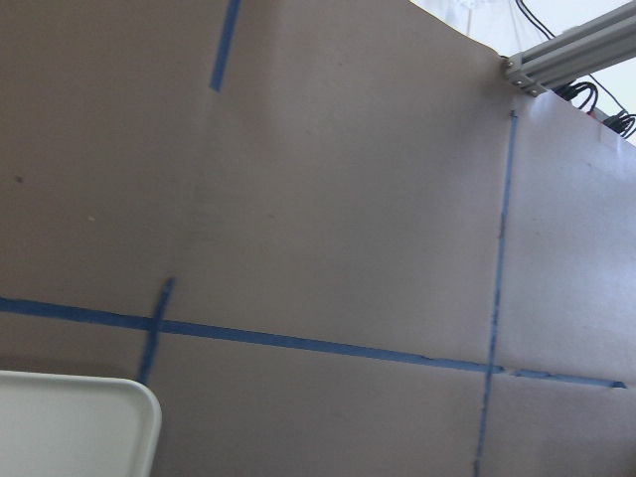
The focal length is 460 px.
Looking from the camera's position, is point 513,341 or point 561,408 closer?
point 513,341

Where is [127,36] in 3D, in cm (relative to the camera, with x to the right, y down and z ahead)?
(-15.4, -16.5, 37.1)

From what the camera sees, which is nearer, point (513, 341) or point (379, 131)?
point (379, 131)

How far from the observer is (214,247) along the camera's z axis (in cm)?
39.5

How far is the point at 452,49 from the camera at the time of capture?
0.57 metres

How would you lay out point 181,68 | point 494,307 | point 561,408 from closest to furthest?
point 181,68 < point 494,307 < point 561,408

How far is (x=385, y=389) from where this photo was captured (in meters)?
0.48

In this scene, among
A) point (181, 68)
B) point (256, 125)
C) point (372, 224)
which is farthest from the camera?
point (372, 224)

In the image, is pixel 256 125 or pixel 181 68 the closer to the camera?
pixel 181 68

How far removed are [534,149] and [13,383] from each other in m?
0.64

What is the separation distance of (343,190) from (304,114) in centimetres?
8.3

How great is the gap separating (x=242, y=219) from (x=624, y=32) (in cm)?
46.5

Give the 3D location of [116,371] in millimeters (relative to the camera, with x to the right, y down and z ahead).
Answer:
(-152, 98, 348)

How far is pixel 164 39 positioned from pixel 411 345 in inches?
15.01

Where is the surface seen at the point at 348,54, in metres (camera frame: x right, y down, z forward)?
(0.031, -0.196, 0.485)

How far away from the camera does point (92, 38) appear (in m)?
0.36

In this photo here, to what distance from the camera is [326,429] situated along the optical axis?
0.44 m

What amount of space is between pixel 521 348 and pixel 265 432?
36.2 cm

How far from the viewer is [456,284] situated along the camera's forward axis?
0.54 meters

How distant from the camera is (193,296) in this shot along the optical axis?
15.08 inches

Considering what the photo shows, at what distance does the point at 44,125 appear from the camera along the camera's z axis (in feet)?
1.10

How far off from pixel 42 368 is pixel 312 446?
239 millimetres

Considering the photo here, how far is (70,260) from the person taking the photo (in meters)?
0.34
